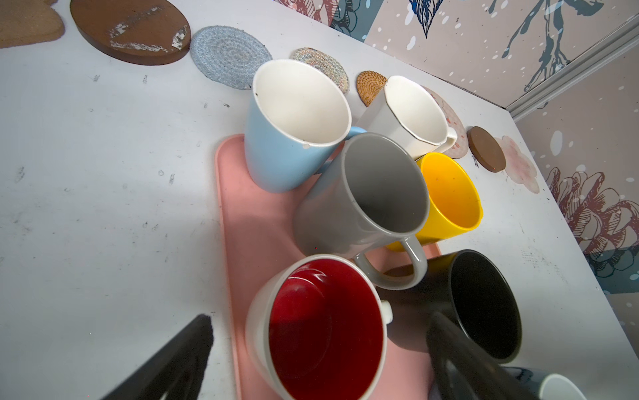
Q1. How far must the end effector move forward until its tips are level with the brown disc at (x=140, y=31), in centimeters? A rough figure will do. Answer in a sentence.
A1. Looking down the gripper's axis, the fingertips are behind the brown disc at (x=140, y=31) by 25 centimeters.

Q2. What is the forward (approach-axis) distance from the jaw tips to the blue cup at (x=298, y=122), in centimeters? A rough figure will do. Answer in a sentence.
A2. Measured along the approach axis, the fingertips are short of the blue cup at (x=298, y=122) by 19 centimeters.

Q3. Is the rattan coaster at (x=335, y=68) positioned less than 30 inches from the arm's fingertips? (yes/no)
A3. Yes

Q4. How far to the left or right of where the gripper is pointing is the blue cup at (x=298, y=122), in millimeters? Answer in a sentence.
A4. The off-center distance of the blue cup at (x=298, y=122) from the gripper centerline is 18 millimeters left.

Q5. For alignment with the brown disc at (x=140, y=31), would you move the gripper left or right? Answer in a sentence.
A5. From the hand's current position, the brown disc at (x=140, y=31) is to the left.

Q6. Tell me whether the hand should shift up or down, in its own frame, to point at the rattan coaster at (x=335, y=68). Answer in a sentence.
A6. To aim directly at the rattan coaster at (x=335, y=68), the end effector must shift, in its own frame, up.

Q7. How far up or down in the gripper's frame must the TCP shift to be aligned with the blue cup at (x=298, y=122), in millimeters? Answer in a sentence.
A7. The up/down offset of the blue cup at (x=298, y=122) from the tool axis, in gripper coordinates, is 45 millimeters up.

